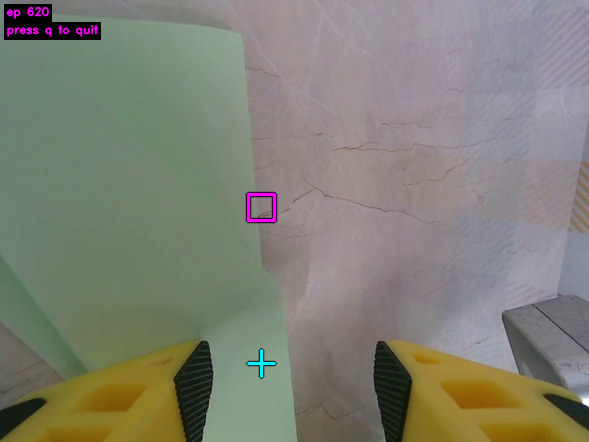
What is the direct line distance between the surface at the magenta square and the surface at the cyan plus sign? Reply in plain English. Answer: They're about 0.050 metres apart.
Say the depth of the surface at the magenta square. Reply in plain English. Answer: Depth: 0.106 metres.
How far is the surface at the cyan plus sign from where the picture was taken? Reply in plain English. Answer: It's about 0.115 metres away.
